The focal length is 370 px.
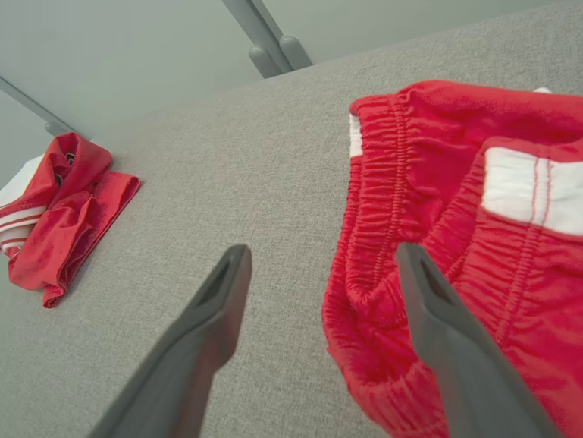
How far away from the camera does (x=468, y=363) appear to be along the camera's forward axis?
2.66 inches

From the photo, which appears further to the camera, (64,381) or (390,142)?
(64,381)

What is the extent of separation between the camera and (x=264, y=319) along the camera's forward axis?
0.709 feet

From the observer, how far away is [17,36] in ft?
2.860

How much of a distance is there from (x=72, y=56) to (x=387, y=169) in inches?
38.30

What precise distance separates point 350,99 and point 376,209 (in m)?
0.157

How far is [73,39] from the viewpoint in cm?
81.8

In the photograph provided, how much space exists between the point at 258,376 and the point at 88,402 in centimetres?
15.9

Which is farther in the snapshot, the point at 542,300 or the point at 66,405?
the point at 66,405

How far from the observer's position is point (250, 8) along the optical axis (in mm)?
615

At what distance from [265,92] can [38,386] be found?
1.078ft

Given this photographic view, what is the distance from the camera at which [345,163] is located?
245 mm

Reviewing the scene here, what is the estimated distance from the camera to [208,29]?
0.678 metres

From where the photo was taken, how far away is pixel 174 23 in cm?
69.1

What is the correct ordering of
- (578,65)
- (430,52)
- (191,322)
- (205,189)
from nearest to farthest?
(191,322), (578,65), (430,52), (205,189)

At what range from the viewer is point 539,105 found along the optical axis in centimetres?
13.6

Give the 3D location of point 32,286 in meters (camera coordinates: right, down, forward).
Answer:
(-0.252, 0.066, 0.372)

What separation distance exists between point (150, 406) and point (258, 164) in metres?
0.241

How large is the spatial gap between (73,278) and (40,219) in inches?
2.84

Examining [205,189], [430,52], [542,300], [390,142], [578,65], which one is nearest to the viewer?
[542,300]

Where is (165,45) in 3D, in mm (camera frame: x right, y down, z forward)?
(-247, -340, 749)

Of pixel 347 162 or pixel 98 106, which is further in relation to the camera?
pixel 98 106

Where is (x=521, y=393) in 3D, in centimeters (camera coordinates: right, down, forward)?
(3.9, 3.0, 6.0)
